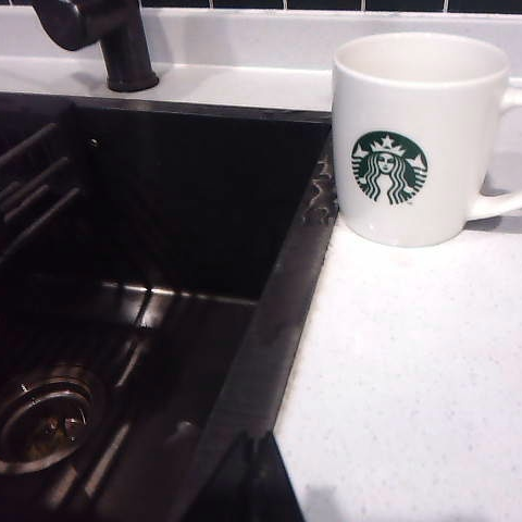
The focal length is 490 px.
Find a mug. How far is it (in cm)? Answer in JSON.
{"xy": [417, 143], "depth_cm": 23.0}
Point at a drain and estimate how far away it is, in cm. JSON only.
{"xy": [36, 418], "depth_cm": 45.1}
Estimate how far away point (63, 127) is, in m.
0.429
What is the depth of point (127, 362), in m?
0.474
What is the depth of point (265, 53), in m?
0.509
